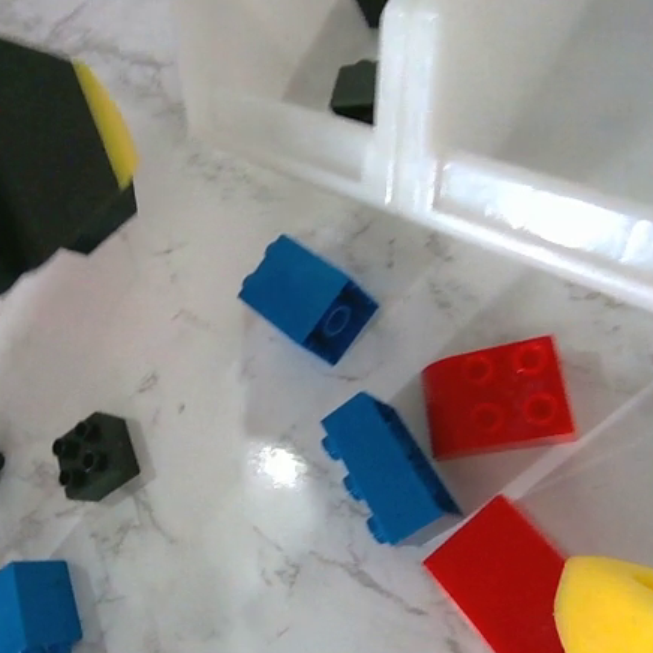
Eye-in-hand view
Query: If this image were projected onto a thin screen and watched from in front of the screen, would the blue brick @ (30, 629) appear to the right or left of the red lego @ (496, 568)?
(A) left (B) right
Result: (A)
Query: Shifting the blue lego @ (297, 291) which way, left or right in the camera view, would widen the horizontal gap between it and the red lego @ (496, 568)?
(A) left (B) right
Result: (A)
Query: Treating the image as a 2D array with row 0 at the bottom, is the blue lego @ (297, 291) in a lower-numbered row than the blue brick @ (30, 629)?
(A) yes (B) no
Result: (B)
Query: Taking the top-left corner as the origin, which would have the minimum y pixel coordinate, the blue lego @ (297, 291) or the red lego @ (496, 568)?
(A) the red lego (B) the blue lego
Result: (B)
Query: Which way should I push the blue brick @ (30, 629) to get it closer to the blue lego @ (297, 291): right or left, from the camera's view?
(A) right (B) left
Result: (A)
